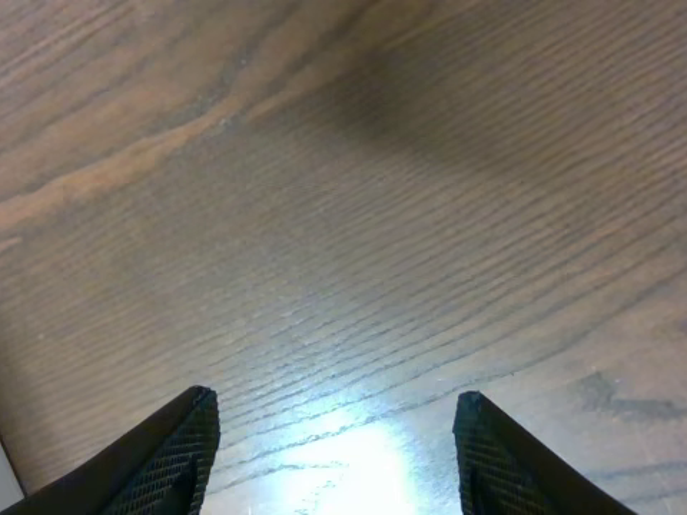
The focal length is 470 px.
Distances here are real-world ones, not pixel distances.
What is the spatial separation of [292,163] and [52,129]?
13.1 cm

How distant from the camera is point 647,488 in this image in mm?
220

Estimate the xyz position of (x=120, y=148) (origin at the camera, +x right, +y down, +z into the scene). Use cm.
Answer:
(-11.5, -5.7, 23.6)

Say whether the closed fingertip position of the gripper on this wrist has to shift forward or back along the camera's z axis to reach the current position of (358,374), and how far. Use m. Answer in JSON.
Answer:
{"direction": "forward", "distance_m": 0.136}

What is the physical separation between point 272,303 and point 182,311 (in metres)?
0.048

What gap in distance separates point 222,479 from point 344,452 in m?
0.067

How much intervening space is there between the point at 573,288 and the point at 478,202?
5.9cm

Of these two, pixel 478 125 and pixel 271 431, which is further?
pixel 271 431

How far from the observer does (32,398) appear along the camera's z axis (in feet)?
0.825

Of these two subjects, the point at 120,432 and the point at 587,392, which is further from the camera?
the point at 120,432

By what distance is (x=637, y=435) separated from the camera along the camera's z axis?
0.718 feet

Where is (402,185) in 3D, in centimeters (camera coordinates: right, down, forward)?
(2.8, -3.5, 22.2)

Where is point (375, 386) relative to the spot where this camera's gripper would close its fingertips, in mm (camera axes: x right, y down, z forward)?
(18, 30, 135)

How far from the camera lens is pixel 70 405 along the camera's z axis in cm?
24.9

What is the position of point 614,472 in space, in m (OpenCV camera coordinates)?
(0.128, 0.102, 0.221)

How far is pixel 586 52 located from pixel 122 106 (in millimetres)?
224

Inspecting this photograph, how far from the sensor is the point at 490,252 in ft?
0.722

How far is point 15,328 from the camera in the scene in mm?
250

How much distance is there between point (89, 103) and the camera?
9.28 inches

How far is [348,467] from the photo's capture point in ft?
0.770

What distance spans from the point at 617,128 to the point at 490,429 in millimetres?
187

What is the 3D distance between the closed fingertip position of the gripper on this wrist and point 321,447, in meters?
0.154

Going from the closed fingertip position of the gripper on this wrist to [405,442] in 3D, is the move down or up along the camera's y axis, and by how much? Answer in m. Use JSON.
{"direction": "down", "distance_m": 0.057}

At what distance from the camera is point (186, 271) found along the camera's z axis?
0.777ft
